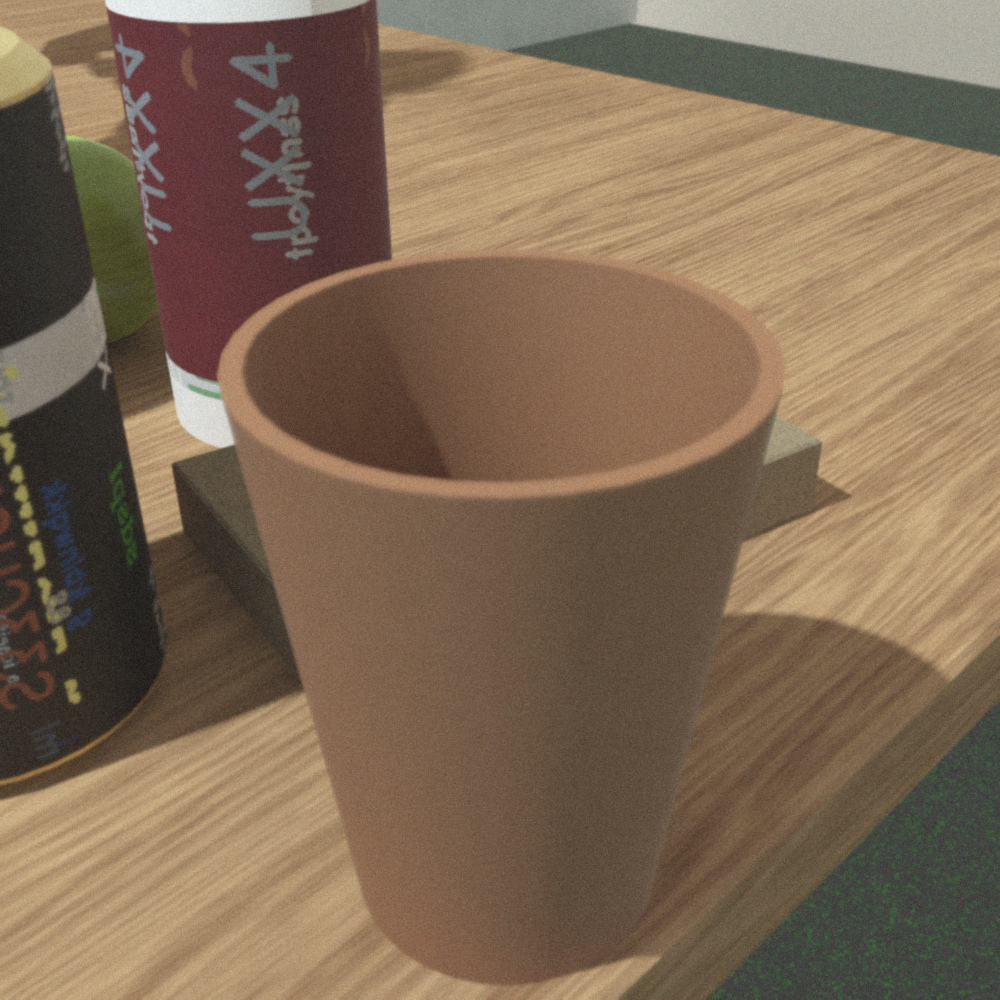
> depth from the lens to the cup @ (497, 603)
13.3 centimeters
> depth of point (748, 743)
22.6 centimeters
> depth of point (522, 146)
56.0 centimeters
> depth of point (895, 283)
41.6 centimeters
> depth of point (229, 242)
28.9 centimeters
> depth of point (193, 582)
27.1 centimeters
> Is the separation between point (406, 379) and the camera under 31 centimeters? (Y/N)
Y
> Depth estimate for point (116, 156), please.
35.6 centimeters
